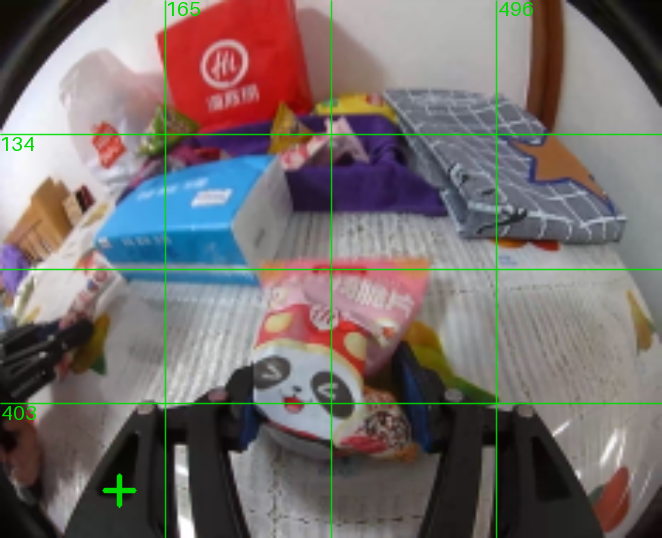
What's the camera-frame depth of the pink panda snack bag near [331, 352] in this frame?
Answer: From where the picture was taken, the pink panda snack bag near [331, 352] is about 0.082 m away.
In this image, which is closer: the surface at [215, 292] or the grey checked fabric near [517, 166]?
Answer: When the surface at [215, 292] and the grey checked fabric near [517, 166] are compared by distance to the camera, the closer is the surface at [215, 292].
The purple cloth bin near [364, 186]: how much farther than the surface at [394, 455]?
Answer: Relative to the surface at [394, 455], the purple cloth bin near [364, 186] is further back by 0.111 m.
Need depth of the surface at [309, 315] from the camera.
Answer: The distance from the camera to the surface at [309, 315] comes out to 0.091 m.
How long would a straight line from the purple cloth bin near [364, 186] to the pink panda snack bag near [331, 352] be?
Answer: The distance separating the purple cloth bin near [364, 186] and the pink panda snack bag near [331, 352] is roughly 0.144 m.
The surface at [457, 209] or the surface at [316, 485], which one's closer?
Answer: Of the surface at [316, 485] and the surface at [457, 209], the camera is closer to the surface at [316, 485].
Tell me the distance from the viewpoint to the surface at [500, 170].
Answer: Looking through the camera, the surface at [500, 170] is about 0.194 m away.
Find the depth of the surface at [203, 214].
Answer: Looking through the camera, the surface at [203, 214] is about 0.123 m away.
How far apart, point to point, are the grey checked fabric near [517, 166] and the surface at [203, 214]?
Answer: The 3D distance between the grey checked fabric near [517, 166] and the surface at [203, 214] comes to 0.311 m.
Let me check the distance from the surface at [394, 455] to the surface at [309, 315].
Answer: From the surface at [394, 455] to the surface at [309, 315] it is 0.062 m.
